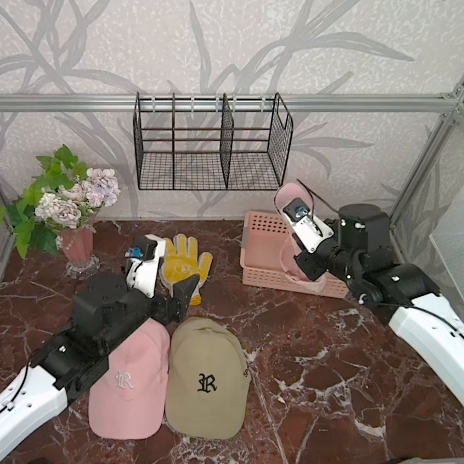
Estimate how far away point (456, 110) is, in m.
0.962
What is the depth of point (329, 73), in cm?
93.4
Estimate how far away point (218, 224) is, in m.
1.235
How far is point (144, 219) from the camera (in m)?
1.262
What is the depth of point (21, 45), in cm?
87.4
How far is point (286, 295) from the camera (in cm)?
106.0
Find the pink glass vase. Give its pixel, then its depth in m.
(82, 264), 1.071 m
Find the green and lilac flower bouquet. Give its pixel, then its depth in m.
(65, 194), 0.866 m
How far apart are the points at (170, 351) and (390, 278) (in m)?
0.521
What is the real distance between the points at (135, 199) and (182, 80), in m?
0.393
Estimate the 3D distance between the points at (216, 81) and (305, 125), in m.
0.265
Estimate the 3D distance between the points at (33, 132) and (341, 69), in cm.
77.0
